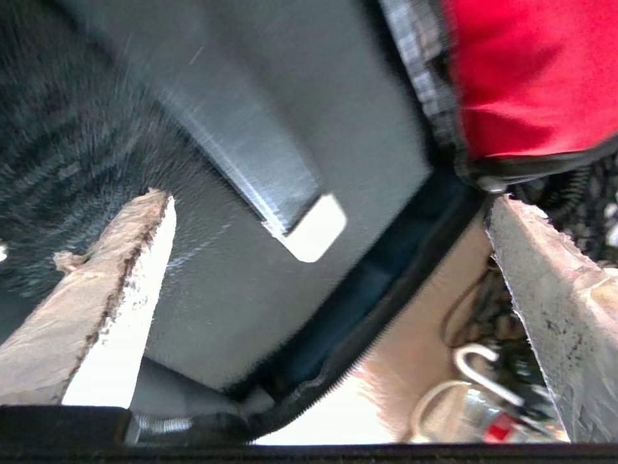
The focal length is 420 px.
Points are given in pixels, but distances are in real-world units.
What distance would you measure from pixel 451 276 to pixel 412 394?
0.198 meters

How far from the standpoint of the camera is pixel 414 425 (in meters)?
0.683

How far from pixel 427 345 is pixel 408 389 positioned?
2.92 inches

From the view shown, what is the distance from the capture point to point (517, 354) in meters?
0.692

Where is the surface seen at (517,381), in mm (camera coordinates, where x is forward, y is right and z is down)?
(670, 334, 240)

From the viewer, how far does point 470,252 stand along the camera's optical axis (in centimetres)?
58.1

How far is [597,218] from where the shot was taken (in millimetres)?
675

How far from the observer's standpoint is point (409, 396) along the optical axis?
2.072ft

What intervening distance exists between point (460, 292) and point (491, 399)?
0.849 ft

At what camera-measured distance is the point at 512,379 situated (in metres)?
0.678

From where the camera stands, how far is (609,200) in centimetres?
67.6

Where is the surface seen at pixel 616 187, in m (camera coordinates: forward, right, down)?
(0.677, 0.494, -0.071)

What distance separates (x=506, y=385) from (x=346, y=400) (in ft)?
1.038

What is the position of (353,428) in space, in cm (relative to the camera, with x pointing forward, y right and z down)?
(56.1, 6.0, 26.6)

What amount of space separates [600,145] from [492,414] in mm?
657

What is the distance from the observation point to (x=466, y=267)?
591 millimetres

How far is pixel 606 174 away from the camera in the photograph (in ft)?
2.226
